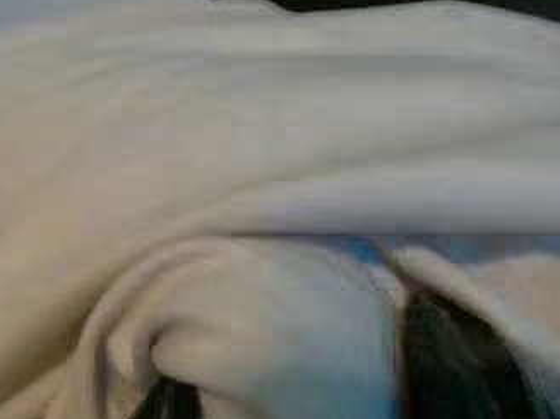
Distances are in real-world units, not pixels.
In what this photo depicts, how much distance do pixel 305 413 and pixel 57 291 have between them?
0.150 ft

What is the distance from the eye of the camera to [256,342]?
3.12 inches

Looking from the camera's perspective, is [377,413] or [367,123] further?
[367,123]

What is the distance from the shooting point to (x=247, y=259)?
0.299 ft

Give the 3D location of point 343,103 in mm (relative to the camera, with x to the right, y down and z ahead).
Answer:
(11, -19, 127)

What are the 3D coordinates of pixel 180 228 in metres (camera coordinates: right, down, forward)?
(-0.014, 0.003, 0.101)

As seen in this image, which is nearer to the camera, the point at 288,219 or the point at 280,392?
the point at 280,392

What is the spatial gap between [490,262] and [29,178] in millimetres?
84

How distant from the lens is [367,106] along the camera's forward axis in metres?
0.13

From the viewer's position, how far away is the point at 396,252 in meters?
0.11

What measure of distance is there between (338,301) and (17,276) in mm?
55

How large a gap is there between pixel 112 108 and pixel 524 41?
117mm

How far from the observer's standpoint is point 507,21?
0.669 feet

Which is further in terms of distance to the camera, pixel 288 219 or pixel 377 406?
pixel 288 219

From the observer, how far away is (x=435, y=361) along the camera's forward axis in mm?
84

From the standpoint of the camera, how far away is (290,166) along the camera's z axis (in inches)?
4.42

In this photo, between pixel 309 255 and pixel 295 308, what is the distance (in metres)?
0.01

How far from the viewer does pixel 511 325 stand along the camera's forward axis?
0.320 feet

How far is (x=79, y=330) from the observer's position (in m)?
0.10

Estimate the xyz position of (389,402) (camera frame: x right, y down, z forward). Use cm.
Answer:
(1.3, 2.3, 8.4)
